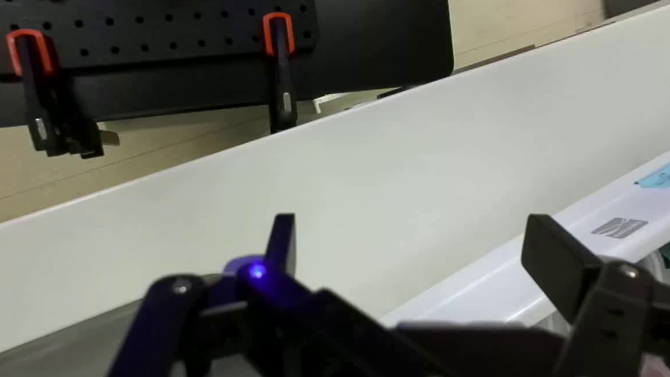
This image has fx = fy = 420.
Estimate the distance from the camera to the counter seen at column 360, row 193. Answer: 41.8 centimeters.
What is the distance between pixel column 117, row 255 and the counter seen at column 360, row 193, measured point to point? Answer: 22.6 centimeters.
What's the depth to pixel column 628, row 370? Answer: 7.4 centimeters.
